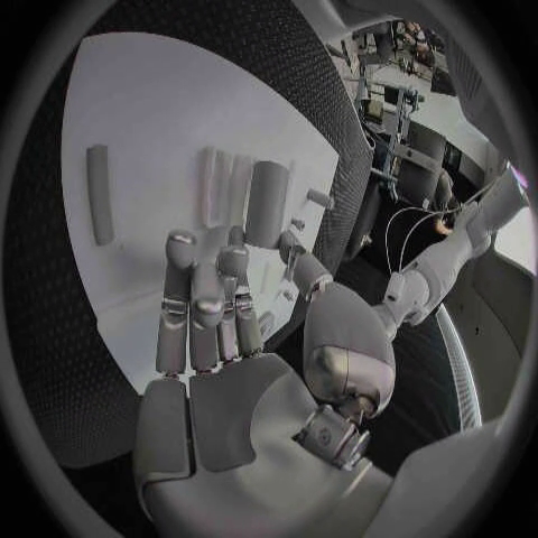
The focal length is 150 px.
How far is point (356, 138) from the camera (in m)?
0.30
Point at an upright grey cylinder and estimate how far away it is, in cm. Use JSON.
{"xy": [265, 201], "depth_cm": 11.7}
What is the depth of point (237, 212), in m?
0.15
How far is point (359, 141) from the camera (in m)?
0.32
